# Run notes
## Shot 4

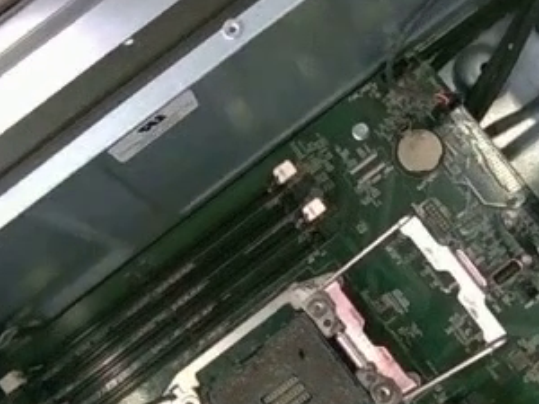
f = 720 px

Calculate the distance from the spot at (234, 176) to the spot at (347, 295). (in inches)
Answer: roughly 2.9 inches
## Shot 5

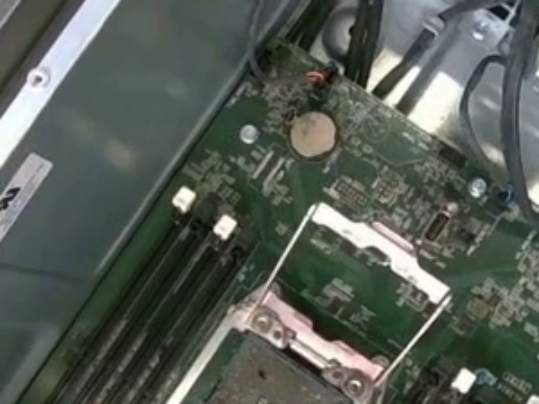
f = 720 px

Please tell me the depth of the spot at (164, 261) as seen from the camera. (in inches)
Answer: Close to 12.1 inches.
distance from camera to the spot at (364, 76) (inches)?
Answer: 12.9 inches, roughly.
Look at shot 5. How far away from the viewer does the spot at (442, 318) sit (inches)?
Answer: It's roughly 11.7 inches from the lens.
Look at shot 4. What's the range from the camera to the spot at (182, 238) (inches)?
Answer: 12.7 inches from the camera.
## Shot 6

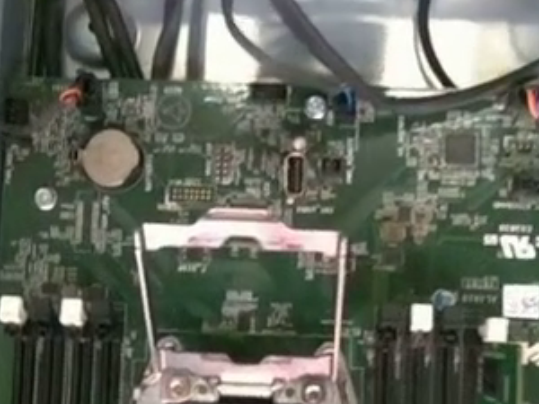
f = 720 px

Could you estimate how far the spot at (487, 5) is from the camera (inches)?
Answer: It's about 10.8 inches away.
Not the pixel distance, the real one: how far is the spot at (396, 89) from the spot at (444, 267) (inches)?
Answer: My estimate is 2.7 inches.
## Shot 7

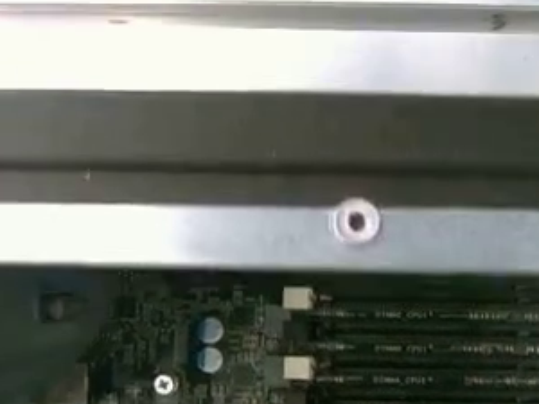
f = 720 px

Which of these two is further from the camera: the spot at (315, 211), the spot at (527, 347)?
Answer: My answer is the spot at (527, 347).
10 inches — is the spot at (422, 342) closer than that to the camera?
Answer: yes
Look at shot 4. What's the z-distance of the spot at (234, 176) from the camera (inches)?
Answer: It's about 12.7 inches away.
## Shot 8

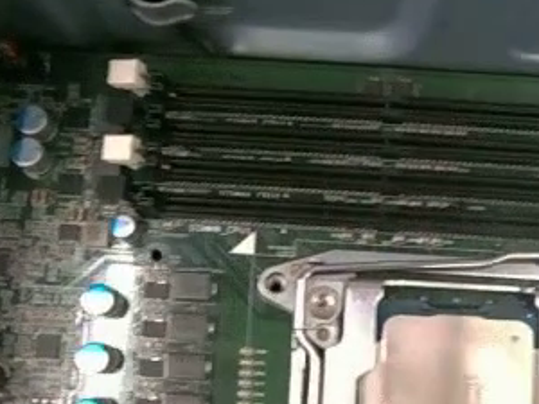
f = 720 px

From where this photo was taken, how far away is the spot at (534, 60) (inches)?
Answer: 7.7 inches.
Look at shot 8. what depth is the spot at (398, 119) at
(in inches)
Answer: Depth: 7.7 inches.
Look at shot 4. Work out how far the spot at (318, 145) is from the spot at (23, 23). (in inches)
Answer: Just about 6.4 inches.
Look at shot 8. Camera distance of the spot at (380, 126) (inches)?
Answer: 7.7 inches or so.
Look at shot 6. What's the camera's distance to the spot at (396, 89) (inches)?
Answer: The camera is 10.5 inches from the spot at (396, 89).
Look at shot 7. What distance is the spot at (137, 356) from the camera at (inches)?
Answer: Depth: 8.7 inches.
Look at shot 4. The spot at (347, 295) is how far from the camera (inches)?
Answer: The depth is 12.2 inches.
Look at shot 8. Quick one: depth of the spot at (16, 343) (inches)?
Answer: The camera is 7.3 inches from the spot at (16, 343).
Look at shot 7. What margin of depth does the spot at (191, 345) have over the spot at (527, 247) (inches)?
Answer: 5.8 inches more distance.
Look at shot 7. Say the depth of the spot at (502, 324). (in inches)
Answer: The spot at (502, 324) sits about 8.5 inches away.
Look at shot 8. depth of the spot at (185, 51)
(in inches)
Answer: 8.1 inches from the camera.
